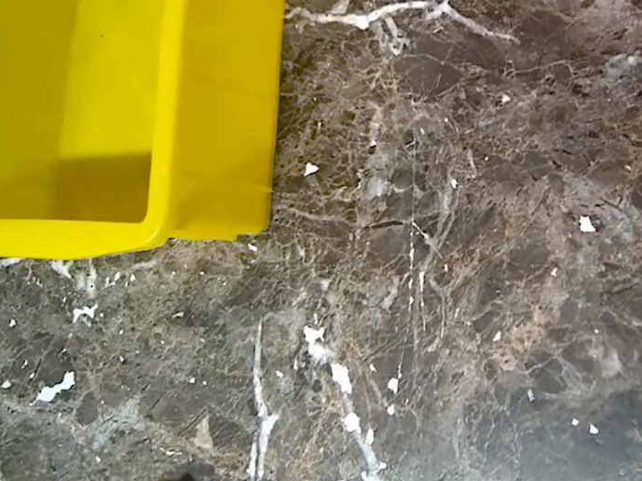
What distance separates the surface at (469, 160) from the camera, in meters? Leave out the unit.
0.282

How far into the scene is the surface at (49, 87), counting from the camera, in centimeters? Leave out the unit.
41.6

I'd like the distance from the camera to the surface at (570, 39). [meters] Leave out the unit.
0.255

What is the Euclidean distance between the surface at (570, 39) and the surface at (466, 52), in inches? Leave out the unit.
2.0

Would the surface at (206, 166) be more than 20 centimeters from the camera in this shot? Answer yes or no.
Yes.

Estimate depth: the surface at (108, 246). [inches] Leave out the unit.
11.7

